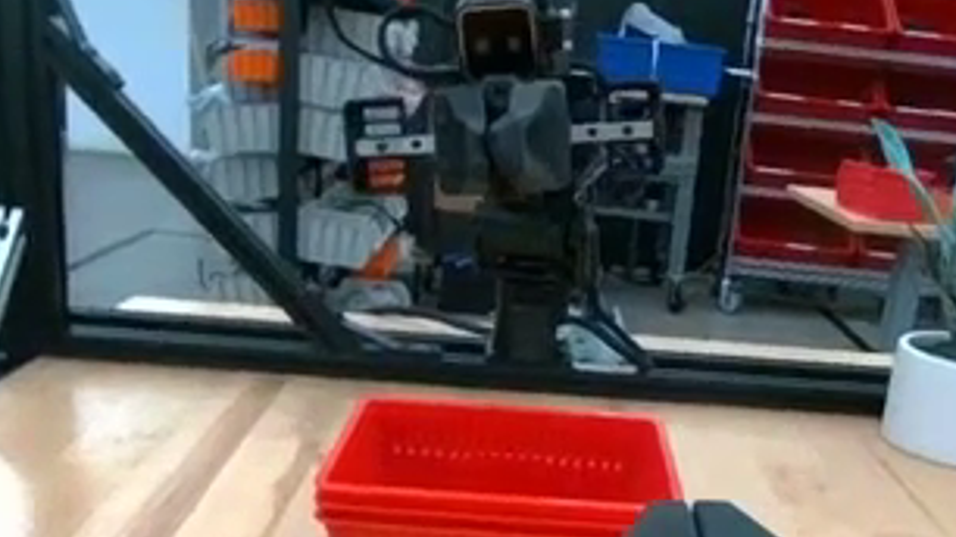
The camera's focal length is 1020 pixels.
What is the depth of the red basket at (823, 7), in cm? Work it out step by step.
Real span: about 48.8 cm
Edge pixels: (771, 3), (889, 18)
Span in the image = sqrt((889 - 771)^2 + (18 - 3)^2) = 119 px
Distance = focal length * real span / span in the image = 1020 * 48.8 / 119 = 418.3 cm
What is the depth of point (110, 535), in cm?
48.9
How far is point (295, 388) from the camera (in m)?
0.715
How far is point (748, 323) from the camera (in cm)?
416.3
